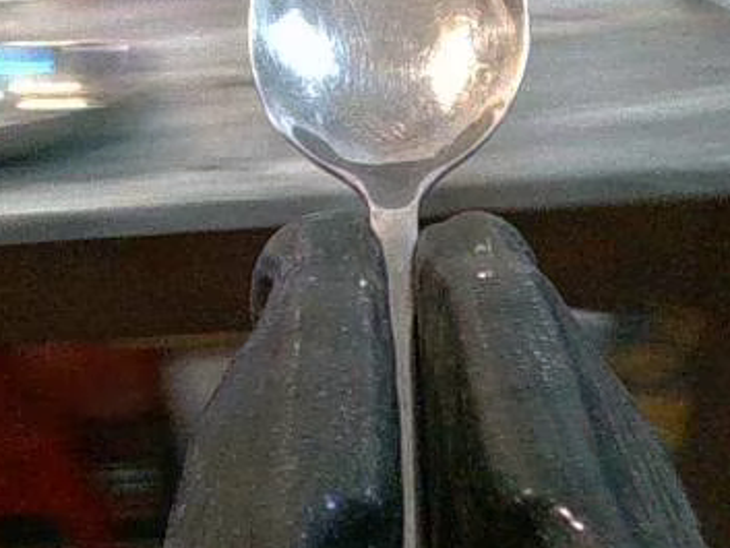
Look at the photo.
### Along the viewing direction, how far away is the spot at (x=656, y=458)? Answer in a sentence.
The spot at (x=656, y=458) appears at a camera distance of 64 mm.

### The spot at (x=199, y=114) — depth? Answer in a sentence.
Looking through the camera, the spot at (x=199, y=114) is about 495 mm away.

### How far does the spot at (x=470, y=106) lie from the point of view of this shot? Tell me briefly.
The spot at (x=470, y=106) sits 117 mm from the camera.

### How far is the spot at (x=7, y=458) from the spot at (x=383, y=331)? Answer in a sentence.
The direct distance between the spot at (x=7, y=458) and the spot at (x=383, y=331) works out to 973 mm.

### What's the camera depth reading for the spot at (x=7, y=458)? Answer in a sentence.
From where the picture was taken, the spot at (x=7, y=458) is about 935 mm away.

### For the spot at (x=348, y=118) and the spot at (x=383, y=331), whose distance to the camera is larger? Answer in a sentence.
Measured from the camera, the farther of the spot at (x=348, y=118) and the spot at (x=383, y=331) is the spot at (x=348, y=118).

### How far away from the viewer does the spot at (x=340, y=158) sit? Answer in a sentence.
From the viewpoint of this photo, the spot at (x=340, y=158) is 119 mm away.

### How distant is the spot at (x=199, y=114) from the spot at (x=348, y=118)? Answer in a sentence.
The segment joining the spot at (x=348, y=118) and the spot at (x=199, y=114) has a length of 395 mm.

